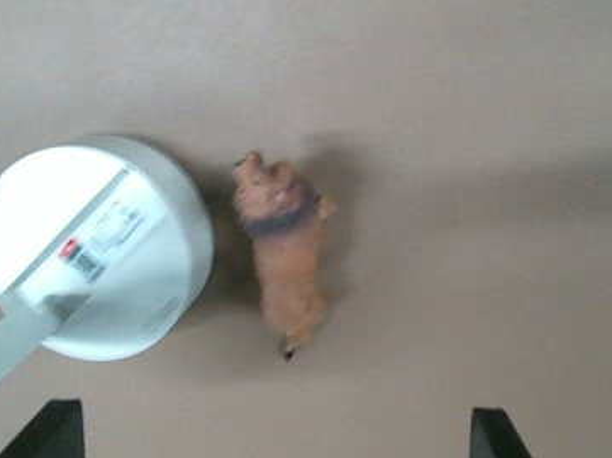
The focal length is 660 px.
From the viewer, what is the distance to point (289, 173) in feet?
0.94

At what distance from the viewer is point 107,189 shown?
0.33 meters

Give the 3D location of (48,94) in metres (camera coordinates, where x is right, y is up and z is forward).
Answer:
(-0.140, 0.073, 0.354)

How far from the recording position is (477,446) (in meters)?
0.15

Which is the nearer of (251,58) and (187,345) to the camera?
(251,58)

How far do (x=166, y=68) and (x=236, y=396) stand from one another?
0.19 meters

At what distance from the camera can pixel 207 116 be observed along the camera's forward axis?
342 millimetres

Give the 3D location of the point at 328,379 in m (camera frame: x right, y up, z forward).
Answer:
(0.013, -0.085, 0.379)

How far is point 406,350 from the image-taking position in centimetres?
36.4

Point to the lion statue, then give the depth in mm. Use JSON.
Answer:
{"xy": [285, 250], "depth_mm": 293}

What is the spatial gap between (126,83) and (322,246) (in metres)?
0.14

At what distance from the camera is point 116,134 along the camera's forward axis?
0.35 metres

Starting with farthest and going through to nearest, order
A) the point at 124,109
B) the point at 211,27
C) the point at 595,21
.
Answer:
the point at 124,109
the point at 211,27
the point at 595,21

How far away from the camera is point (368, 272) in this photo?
35.4cm

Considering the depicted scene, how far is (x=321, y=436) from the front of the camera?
1.286ft

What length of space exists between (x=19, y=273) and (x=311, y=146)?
0.17 m

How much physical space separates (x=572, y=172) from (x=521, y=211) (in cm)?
3.1

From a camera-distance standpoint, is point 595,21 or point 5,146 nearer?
point 595,21

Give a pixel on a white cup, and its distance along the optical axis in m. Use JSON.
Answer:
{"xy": [92, 250], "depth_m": 0.352}
